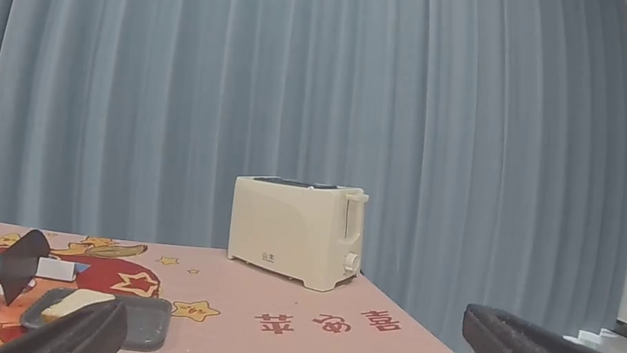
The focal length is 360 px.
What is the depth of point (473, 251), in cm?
141.9
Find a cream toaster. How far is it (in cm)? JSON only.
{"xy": [295, 229], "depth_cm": 57.3}
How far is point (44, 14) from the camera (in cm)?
110.3
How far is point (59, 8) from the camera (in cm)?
110.5
